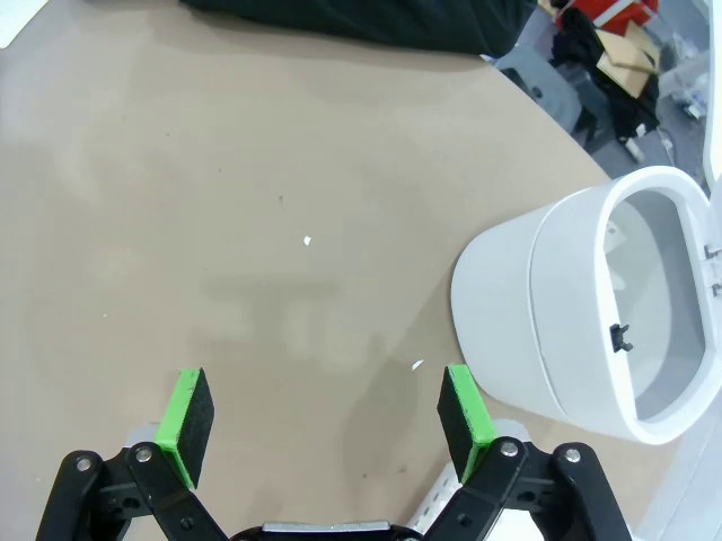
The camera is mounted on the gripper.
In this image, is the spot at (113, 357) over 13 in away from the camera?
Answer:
no
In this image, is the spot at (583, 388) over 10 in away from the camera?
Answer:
no
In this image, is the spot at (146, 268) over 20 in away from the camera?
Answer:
no
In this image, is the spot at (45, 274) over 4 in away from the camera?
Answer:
yes
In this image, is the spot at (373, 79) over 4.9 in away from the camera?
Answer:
yes
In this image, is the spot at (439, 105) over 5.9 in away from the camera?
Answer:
yes
